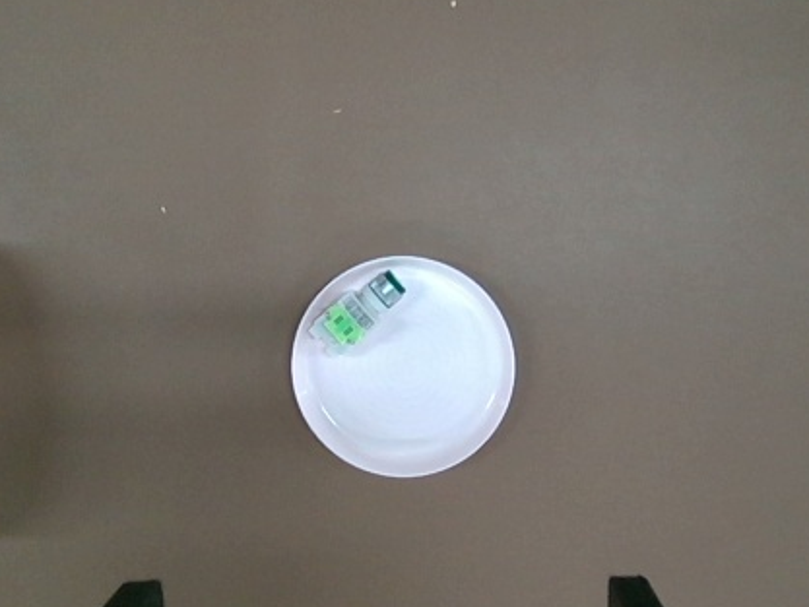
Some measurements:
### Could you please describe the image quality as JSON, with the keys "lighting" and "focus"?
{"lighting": "fairly even, with soft shadows", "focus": "slightly soft"}

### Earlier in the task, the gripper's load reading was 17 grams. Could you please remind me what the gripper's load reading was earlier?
17 grams

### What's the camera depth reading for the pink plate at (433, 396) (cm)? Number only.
63.6

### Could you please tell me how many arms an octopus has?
An octopus has eight arms.

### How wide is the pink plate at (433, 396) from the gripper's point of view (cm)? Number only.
18.5

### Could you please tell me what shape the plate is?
Round

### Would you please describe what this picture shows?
A small clear and green plastic object rests on a white plate on a plain brownish surface, with dark gripper tips at the bottom edge.

